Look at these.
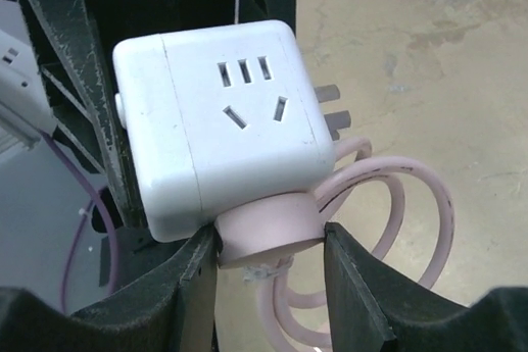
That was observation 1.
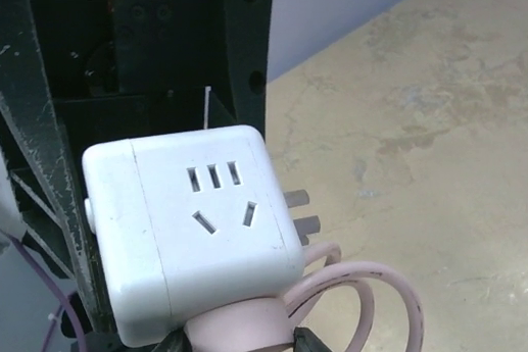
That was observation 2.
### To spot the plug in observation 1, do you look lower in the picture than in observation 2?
no

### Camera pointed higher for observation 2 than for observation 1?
yes

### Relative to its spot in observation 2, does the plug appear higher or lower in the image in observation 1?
higher

